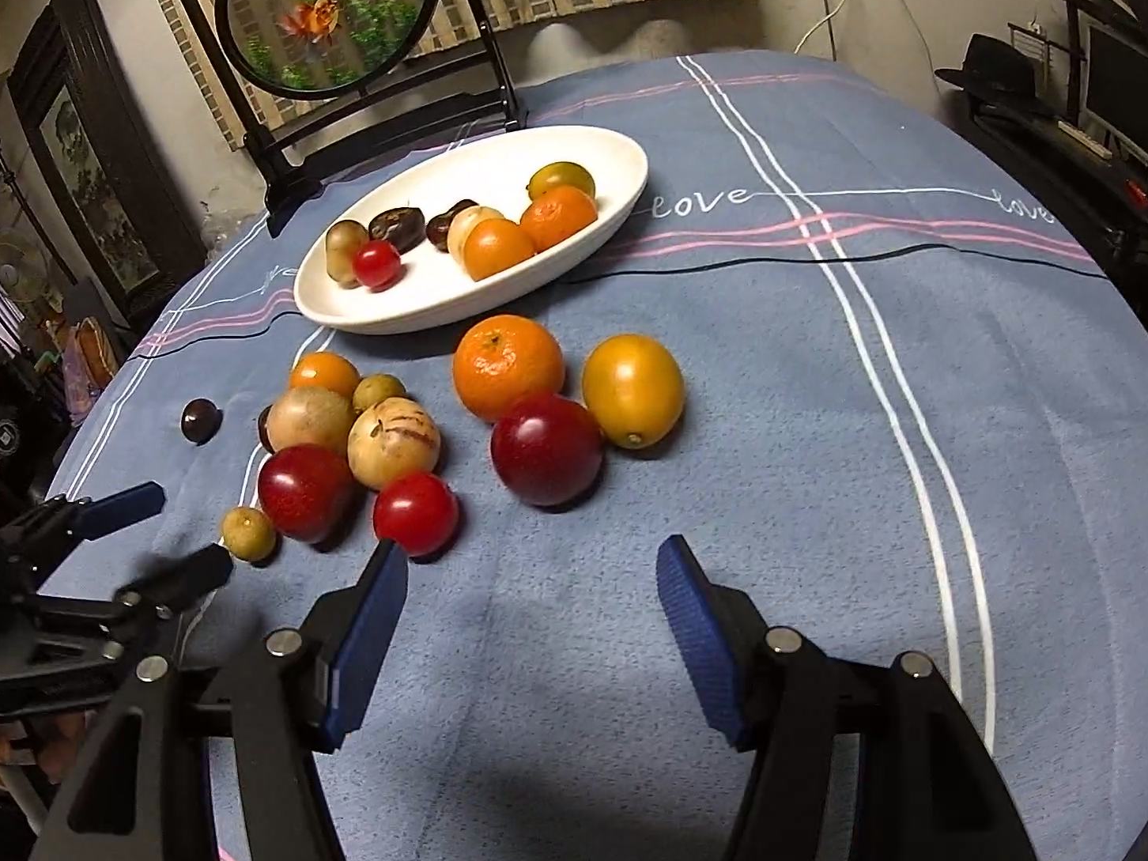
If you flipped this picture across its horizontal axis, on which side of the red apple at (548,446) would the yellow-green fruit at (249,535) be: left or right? left
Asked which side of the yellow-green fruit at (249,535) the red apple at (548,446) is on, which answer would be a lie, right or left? left
